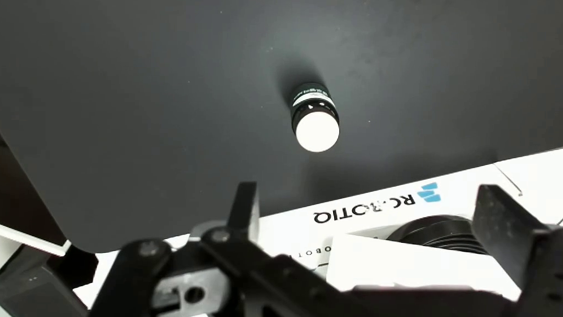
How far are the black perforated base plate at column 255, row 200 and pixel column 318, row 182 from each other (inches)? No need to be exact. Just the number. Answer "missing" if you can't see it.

missing

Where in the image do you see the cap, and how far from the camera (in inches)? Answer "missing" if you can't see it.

column 317, row 132, 20 in

